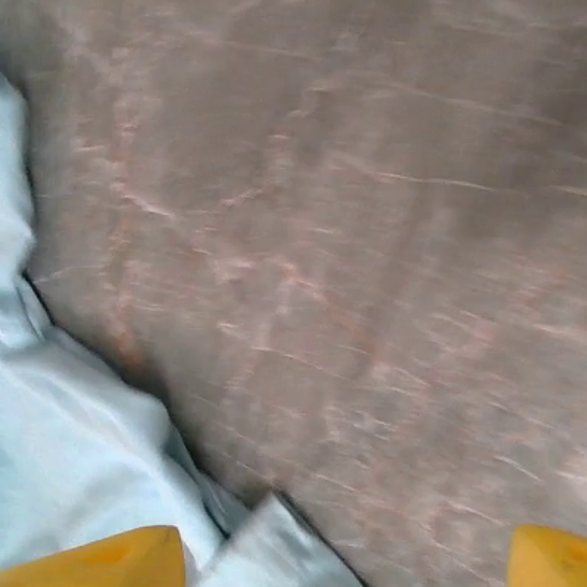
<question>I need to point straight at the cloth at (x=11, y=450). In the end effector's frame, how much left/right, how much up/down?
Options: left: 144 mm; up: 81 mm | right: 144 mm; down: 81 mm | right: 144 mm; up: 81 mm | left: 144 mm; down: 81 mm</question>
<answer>left: 144 mm; down: 81 mm</answer>
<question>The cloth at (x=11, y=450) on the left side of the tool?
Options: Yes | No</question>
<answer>Yes</answer>
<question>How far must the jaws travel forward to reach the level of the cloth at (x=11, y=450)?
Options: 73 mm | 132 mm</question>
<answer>132 mm</answer>
